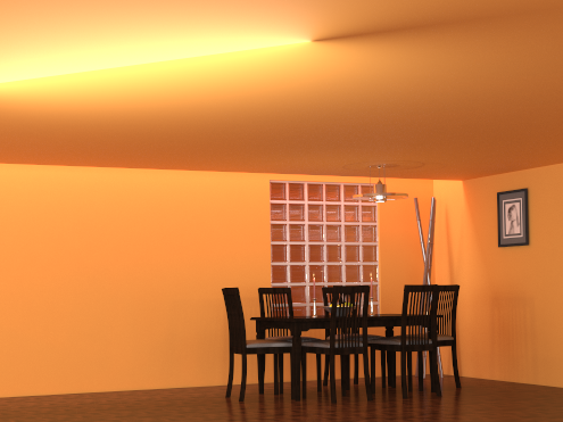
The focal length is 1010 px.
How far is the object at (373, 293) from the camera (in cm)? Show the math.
Opposite edges: (373, 273), (373, 315)
Actual size ≈ 31.5 cm
Size in the image = 315 - 273 = 42 px
Depth = focal length * actual size / size in the image = 1010 * 31.5 / 42 = 757.5 cm
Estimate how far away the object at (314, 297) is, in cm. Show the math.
Opposite edges: (314, 281), (315, 317)
Actual size ≈ 25.6 cm
Size in the image = sqrt((315 - 314)^2 + (317 - 281)^2) = 36 px
Depth = focal length * actual size / size in the image = 1010 * 25.6 / 36 = 718.2 cm
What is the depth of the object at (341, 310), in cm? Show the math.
Opposite edges: (323, 310), (364, 309)
Actual size ≈ 30.4 cm
Size in the image = sqrt((364 - 323)^2 + (310 - 309)^2) = 41 px
Depth = focal length * actual size / size in the image = 1010 * 30.4 / 41 = 748.9 cm
